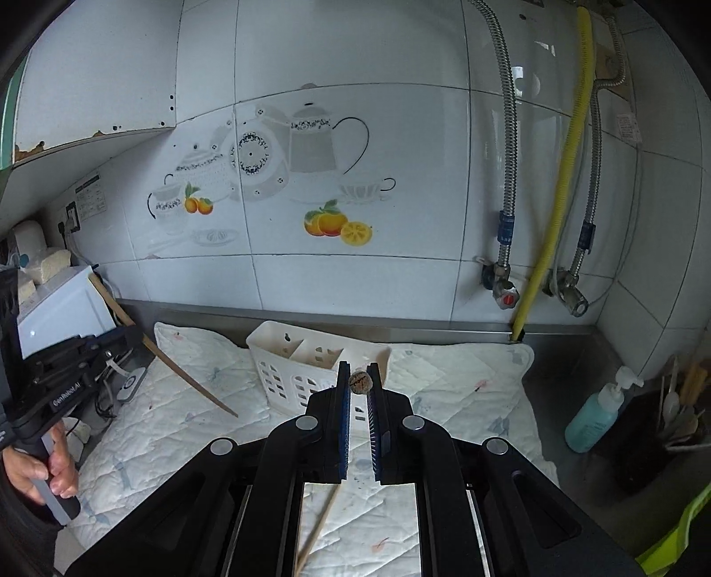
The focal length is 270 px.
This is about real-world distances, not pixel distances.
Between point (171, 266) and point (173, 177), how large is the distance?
185mm

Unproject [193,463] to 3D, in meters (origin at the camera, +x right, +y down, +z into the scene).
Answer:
(-0.044, 0.044, 0.056)

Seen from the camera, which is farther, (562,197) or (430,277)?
(430,277)

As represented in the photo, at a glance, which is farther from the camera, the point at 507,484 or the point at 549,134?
the point at 549,134

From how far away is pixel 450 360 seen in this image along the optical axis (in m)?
0.427

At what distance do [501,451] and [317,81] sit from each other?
410 millimetres

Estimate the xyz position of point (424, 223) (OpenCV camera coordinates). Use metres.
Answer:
(0.097, -0.109, 0.363)

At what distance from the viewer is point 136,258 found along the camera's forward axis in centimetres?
47.0

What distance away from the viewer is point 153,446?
0.323 meters

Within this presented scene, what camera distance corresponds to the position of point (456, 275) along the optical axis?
15.55 inches

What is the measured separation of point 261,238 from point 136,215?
0.312 metres

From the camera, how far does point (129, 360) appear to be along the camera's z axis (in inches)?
20.29

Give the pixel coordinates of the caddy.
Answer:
(307, 360)

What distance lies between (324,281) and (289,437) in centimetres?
37.1

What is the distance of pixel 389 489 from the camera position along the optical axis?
30.0cm

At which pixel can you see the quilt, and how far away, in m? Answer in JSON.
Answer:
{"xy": [467, 377], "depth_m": 0.442}

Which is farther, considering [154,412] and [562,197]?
[154,412]

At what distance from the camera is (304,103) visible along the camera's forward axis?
294mm

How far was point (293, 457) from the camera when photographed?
63 millimetres
